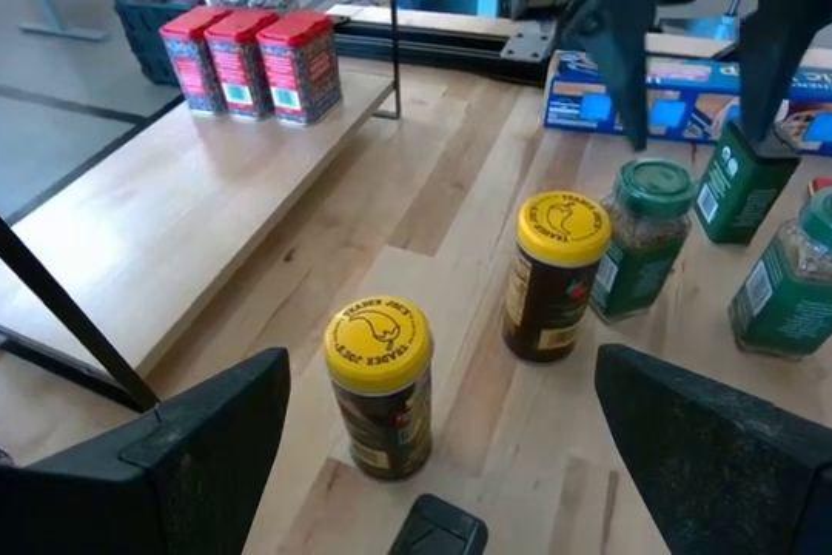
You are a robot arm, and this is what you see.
> Taking error as where the robot ended minus where it should be, in image x increasing rightward: if it should be at the green-lidded spice jar at 814,276 but ended at the yellow-lidded jar at 379,336, is the error negative or positive?
negative
> Would shifting the green-lidded spice jar at 814,276 a little to the right in the picture bring it closer to the yellow-lidded jar at 379,336 there?
no
